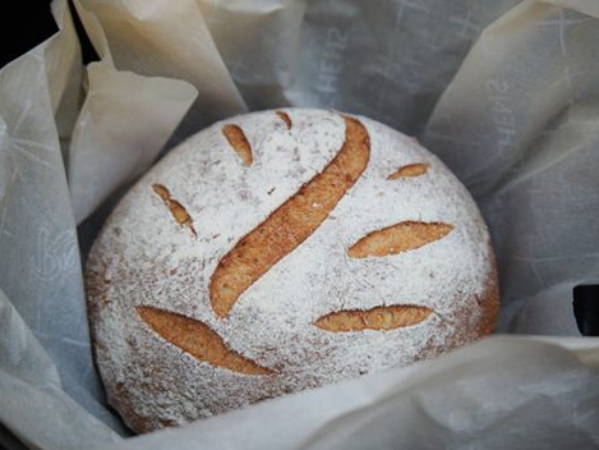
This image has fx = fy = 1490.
Out of the point at column 413, row 115 and the round loaf of bread near column 281, row 266, closest to the camera is the round loaf of bread near column 281, row 266.
In this image, the depth of the point at column 528, row 8 is roughly 0.777 m.
Along the camera's viewing axis, the point at column 30, row 141 is 0.750 m out.
Going straight from the point at column 413, row 115 to the point at column 528, row 8 covers 0.118 m.
